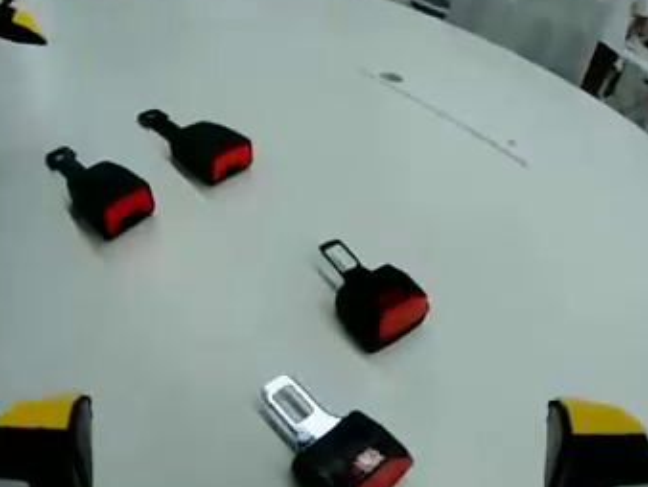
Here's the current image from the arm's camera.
Query: Would the surface at (213, 160) be more than 22 inches from the camera in this shot? Return a boolean.
Result: False
Query: What's the distance between the surface at (25, 140) and the surface at (305, 92) in inches? Reply in plain English.
Result: Best guess: 13.6 inches.
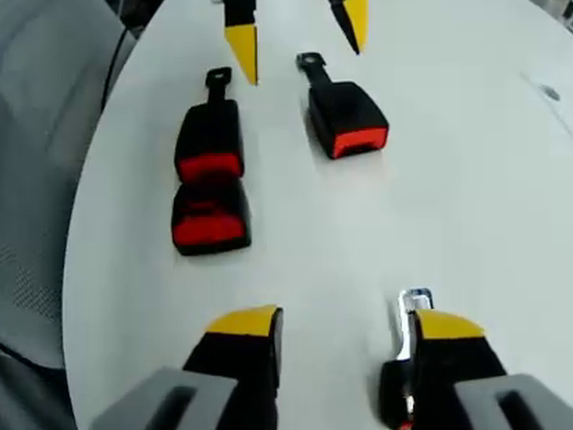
Query: Would the surface at (178, 217) be more than 3 inches from the camera in this shot? Return a boolean.
Result: True
Query: What's the distance between the surface at (502, 258) and the surface at (456, 109) in inches? Reply in plain English.
Result: Best guess: 6.4 inches.
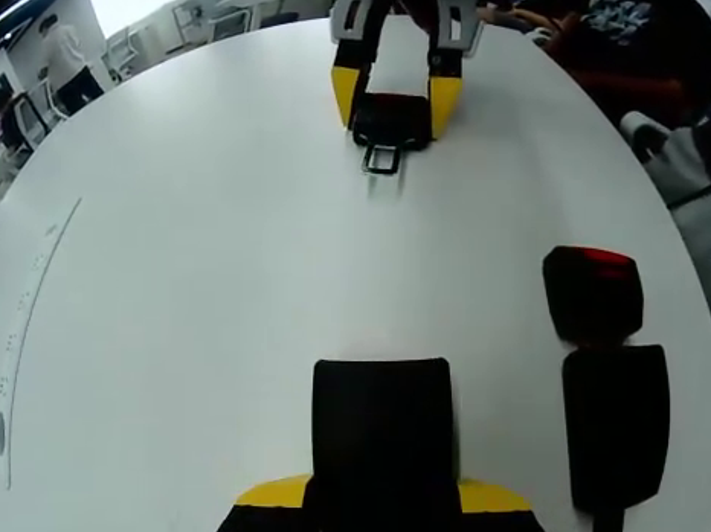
Query: Would the surface at (337, 186) be more than 6 inches from the camera in this shot? Return a boolean.
Result: True
Query: What's the distance between the surface at (267, 415) and the surface at (331, 451) in inches? Reply in plain English.
Result: Best guess: 1.9 inches.
